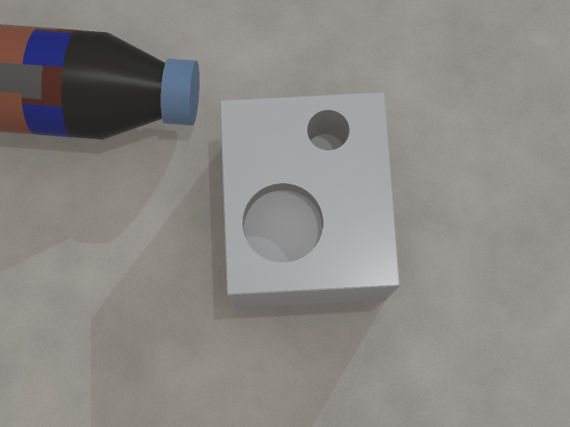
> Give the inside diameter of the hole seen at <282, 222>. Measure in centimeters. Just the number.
3
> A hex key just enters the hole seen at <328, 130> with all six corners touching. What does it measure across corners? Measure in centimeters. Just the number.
2
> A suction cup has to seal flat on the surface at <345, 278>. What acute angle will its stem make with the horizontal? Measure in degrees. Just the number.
90
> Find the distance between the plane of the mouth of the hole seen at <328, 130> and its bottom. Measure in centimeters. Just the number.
3
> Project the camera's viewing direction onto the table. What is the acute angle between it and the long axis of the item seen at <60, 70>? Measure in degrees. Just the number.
83
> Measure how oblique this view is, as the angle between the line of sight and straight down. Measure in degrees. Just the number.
12
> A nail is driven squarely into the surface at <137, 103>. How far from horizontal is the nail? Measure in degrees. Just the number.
42
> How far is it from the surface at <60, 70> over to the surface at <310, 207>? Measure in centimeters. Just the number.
12
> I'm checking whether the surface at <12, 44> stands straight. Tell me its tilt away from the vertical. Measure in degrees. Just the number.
72
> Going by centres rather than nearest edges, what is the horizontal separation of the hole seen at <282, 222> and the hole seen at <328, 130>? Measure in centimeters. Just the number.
4
